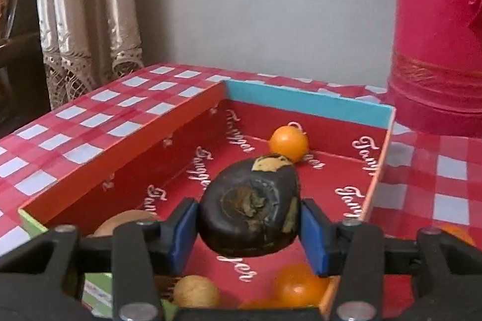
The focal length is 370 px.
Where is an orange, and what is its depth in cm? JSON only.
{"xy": [289, 141], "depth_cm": 31.2}
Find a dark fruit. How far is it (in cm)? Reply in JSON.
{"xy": [248, 215], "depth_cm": 12.4}
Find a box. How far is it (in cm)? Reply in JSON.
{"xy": [168, 159], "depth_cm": 29.9}
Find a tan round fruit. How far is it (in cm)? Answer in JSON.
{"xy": [199, 291], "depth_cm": 16.4}
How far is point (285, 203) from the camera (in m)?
0.13
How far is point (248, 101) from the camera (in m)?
0.36
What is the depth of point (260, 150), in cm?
34.7
